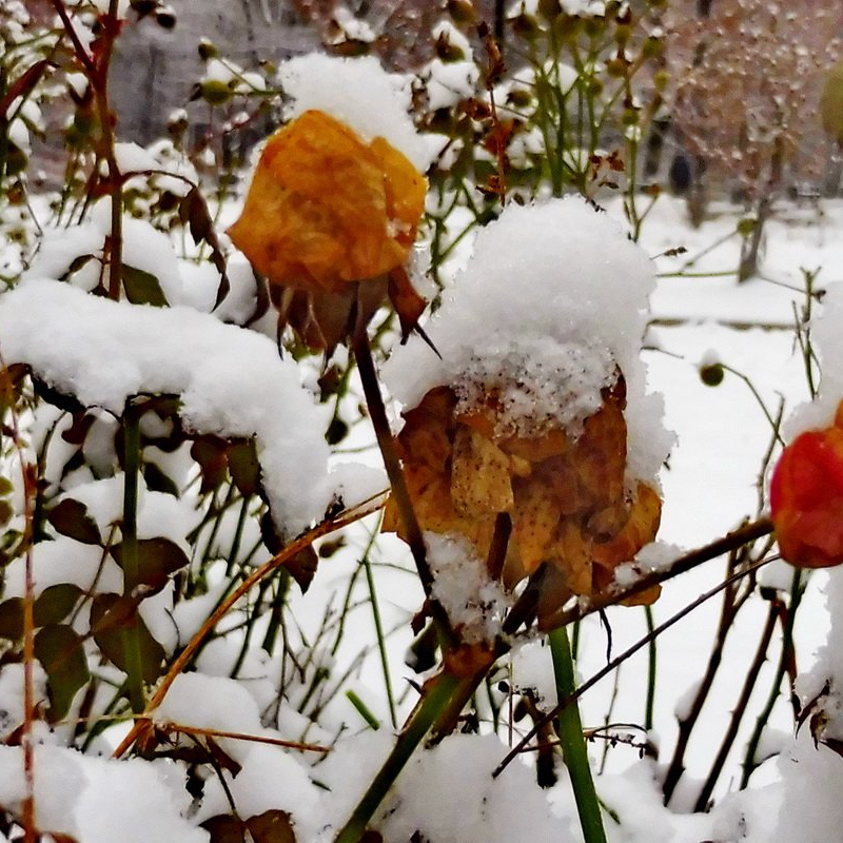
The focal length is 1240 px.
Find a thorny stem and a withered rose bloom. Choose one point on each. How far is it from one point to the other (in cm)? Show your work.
Thorny stem: at (396, 475), depth: about 29.8 cm
Withered rose bloom: at (529, 490), depth: about 30.0 cm
Difference across the image: about 3.2 cm
Depth difference = 30.0 - 29.8 = 0.2 cm
Straight-line distance = sqrt(difference across the image^2 + depth difference^2) = sqrt(3.2^2 + 0.2^2) = 3.2 cm
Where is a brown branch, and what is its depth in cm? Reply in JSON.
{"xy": [623, 660], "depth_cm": 34.3}
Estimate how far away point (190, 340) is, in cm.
41.1
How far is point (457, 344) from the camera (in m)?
0.309
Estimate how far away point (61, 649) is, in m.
0.428
